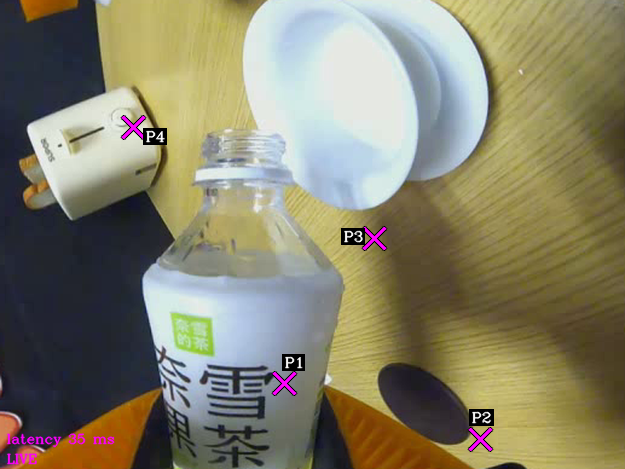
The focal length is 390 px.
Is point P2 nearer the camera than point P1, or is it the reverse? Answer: point P1
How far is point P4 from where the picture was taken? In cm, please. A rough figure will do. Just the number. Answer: 50
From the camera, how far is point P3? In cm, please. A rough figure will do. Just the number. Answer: 27
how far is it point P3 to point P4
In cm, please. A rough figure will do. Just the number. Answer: 42
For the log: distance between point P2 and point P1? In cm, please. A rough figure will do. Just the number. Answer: 29
